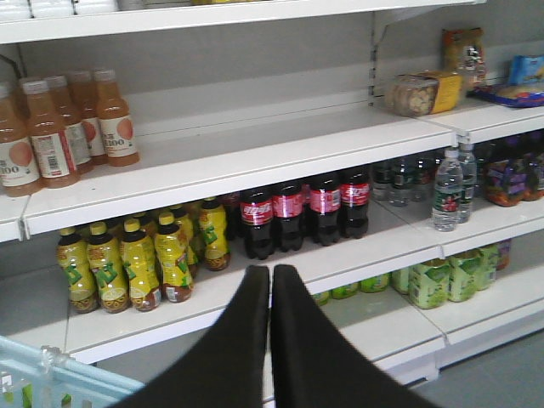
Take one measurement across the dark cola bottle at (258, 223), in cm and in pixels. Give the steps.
Actual size ~ 6.8 cm
Endpoints: (243, 225), (271, 222)
Apparent size = sqrt((271 - 243)**2 + (225 - 222)**2) = 28 px
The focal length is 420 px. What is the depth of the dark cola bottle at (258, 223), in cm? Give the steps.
Depth = focal length * actual size / apparent size = 420 * 6.8 / 28 = 102.0 cm
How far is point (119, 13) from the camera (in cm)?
62.8
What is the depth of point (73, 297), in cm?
90.8
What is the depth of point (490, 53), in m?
1.333
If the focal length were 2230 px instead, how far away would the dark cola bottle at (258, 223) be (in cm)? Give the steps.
Depth = focal length * actual size / apparent size = 2230 * 6.8 / 28 = 541.6 cm
